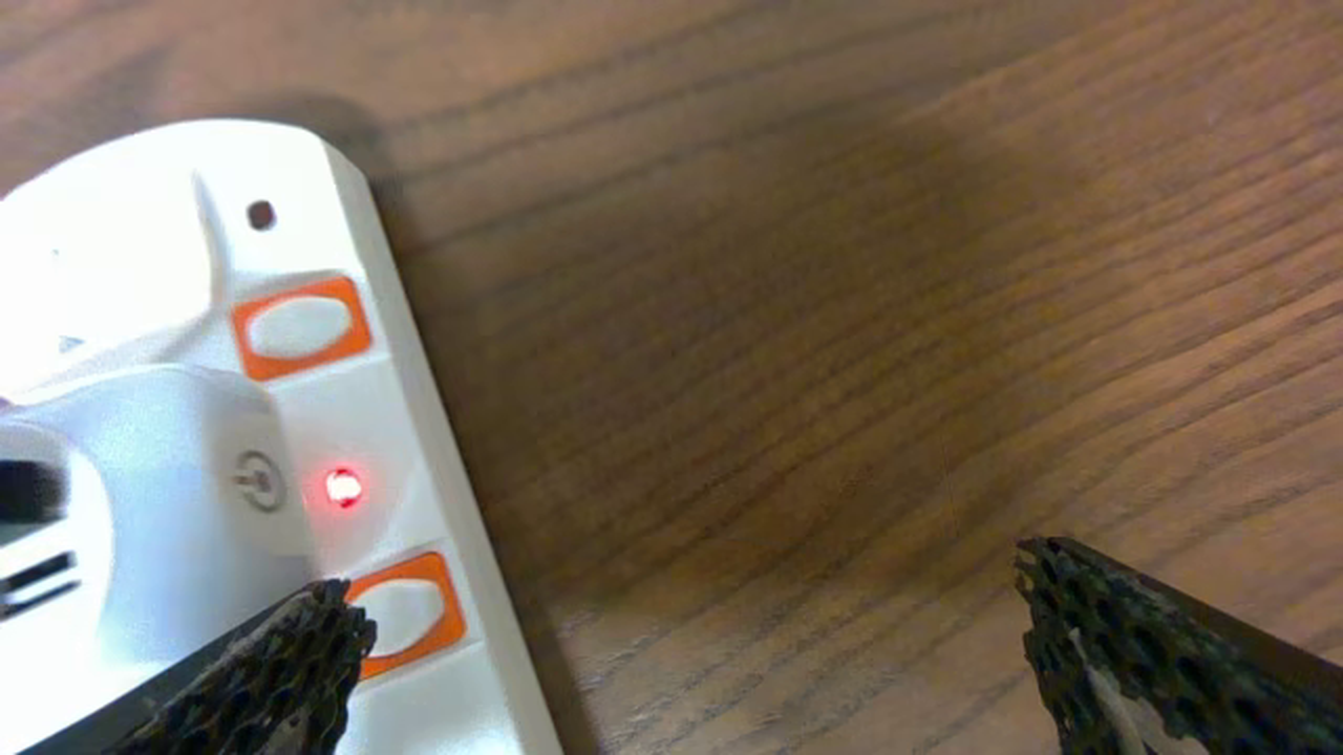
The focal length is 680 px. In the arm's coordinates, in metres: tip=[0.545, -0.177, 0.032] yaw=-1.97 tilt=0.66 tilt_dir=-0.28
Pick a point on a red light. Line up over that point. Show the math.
Red light: at (340, 493)
Where the gripper would land: (682, 598)
Error right in the image ≈ -0.058 m
Error up in the image ≈ 0.018 m
Image right, in the arm's axes = (cos(yaw), sin(yaw)) = (cos(-1.97), sin(-1.97)) = (-0.389, -0.921)
Image up, in the arm's axes = (-sin(yaw), cos(yaw)) = (0.921, -0.389)
Move = error right × image right + error up × image up = -0.058 × (-0.389, -0.921) + 0.018 × (0.921, -0.389) = (0.039, 0.046) m
New position = tip + move = (0.545, -0.177) + (0.039, 0.046) = (0.584, -0.131) m
Length of the move = √(0.039² + 0.046²) = 0.060 m
Lined up to begin with (within 0.02 m)? 0.060 ≥ 0.02, so no
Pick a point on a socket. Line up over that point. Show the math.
Socket: at (122, 248)
Where the gripper would land: (682, 598)
Error right in the image ≈ -0.100 m
Error up in the image ≈ 0.061 m
Image right, in the arm's axes = (cos(yaw), sin(yaw)) = (cos(-1.97), sin(-1.97)) = (-0.389, -0.921)
Image up, in the arm's axes = (-sin(yaw), cos(yaw)) = (0.921, -0.389)
Move = error right × image right + error up × image up = -0.100 × (-0.389, -0.921) + 0.061 × (0.921, -0.389) = (0.095, 0.068) m
New position = tip + move = (0.545, -0.177) + (0.095, 0.068) = (0.640, -0.109) m
Length of the move = √(0.095² + 0.068²) = 0.117 m
Lined up to begin with (within 0.02 m)? 0.117 ≥ 0.02, so no
